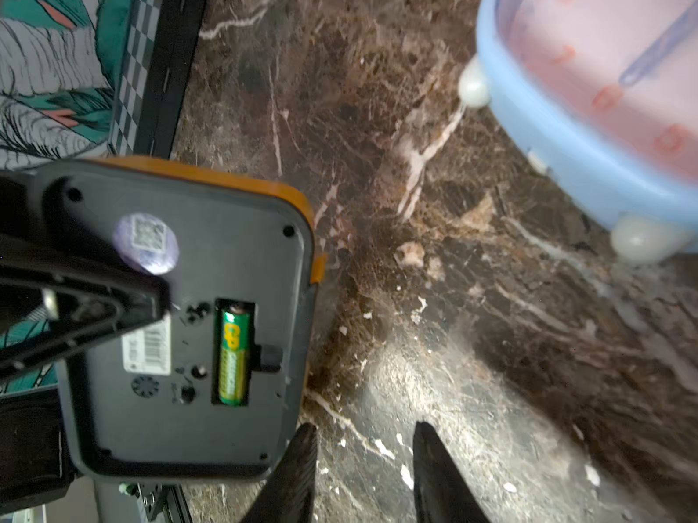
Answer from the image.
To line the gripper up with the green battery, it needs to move 5.7cm to the left.
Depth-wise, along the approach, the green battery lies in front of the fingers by 3.9cm.
